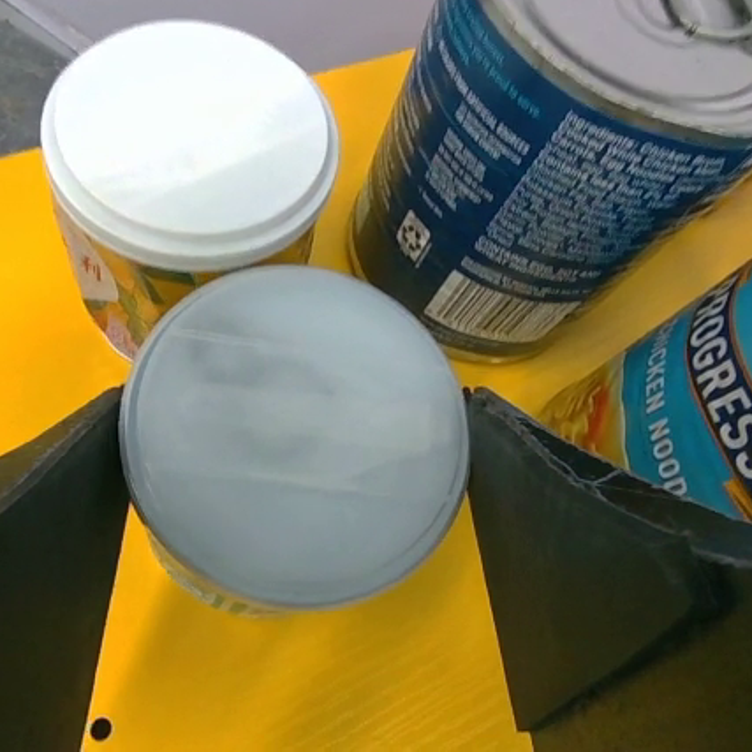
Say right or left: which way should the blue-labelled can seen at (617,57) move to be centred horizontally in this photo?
Left
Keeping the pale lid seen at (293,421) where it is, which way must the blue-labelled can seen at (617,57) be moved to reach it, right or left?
Left
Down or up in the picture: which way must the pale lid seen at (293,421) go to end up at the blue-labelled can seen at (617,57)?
Up
